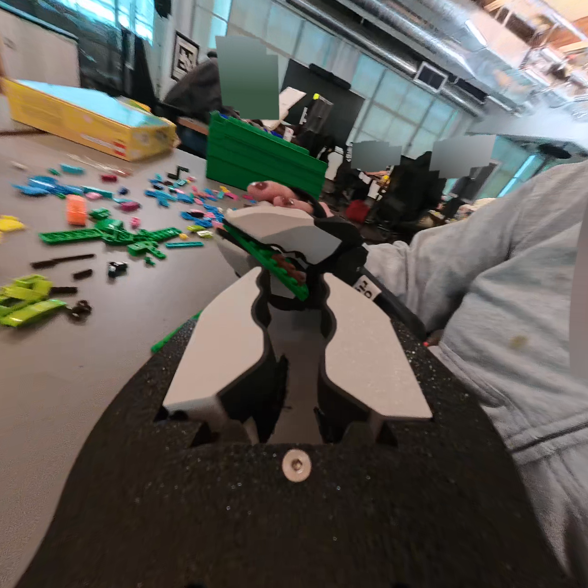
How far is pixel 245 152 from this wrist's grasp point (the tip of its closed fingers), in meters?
0.533

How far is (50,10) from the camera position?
3.365 metres

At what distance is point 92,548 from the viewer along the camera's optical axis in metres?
0.039

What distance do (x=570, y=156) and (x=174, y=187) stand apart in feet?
19.965

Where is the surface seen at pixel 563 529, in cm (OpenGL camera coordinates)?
(17.6, -15.4, -16.1)

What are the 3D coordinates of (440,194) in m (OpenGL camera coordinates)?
(1.455, 0.995, -2.454)

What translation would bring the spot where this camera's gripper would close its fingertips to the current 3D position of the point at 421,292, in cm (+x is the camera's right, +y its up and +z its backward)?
(18.2, -0.8, -21.1)

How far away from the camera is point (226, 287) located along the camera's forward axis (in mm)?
278

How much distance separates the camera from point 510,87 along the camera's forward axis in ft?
13.432

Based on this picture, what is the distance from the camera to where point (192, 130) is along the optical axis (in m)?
1.605

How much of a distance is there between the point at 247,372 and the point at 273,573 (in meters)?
0.041

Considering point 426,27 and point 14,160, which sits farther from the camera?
point 426,27

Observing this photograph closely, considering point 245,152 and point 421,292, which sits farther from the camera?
point 245,152

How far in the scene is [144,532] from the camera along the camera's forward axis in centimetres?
4.1

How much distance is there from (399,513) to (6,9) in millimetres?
5025

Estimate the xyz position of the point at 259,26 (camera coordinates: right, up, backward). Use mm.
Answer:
(-671, 5203, -4803)

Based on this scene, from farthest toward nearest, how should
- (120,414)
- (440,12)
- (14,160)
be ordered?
(440,12) → (14,160) → (120,414)

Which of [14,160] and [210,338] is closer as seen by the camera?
[210,338]

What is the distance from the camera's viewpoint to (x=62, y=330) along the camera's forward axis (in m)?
0.170

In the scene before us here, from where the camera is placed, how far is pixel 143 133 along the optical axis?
49.9cm

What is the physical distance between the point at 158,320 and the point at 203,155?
1.806 meters

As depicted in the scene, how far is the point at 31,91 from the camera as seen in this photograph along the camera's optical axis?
41.2cm

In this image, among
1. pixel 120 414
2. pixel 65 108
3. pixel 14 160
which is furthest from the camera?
pixel 65 108

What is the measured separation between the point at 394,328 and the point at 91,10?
6.230 metres

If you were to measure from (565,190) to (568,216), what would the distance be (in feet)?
0.117

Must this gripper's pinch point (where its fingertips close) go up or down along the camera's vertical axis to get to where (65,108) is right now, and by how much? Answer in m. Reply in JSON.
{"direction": "up", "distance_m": 0.311}

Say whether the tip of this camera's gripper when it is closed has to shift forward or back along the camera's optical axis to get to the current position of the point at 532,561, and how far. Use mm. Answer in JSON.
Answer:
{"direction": "back", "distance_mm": 102}
